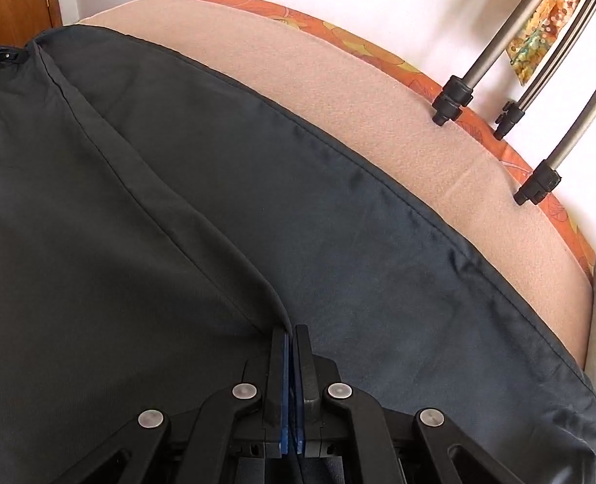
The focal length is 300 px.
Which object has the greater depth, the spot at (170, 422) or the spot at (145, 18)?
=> The spot at (145, 18).
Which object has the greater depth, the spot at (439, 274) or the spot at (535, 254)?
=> The spot at (535, 254).
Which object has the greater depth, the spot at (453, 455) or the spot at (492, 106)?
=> The spot at (492, 106).
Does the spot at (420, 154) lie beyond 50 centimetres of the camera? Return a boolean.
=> False
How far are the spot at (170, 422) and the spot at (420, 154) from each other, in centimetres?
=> 24.9 centimetres.
